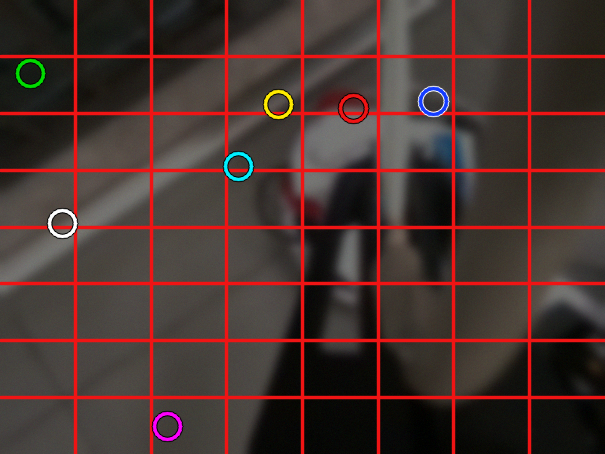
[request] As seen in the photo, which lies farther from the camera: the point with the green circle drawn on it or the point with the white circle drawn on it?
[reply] Probably the point with the white circle drawn on it.
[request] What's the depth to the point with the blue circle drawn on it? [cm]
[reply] 99.9 cm from the camera.
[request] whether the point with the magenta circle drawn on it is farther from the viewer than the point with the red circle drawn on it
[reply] yes
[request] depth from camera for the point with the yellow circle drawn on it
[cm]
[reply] The point with the yellow circle drawn on it sits about 128.1 cm away.
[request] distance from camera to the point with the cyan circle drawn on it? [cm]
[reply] Close to 132.8 cm.
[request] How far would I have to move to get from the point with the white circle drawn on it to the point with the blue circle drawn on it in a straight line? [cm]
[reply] Roughly 70.9 cm.
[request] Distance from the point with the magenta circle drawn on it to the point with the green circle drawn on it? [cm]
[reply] roughly 74.1 cm
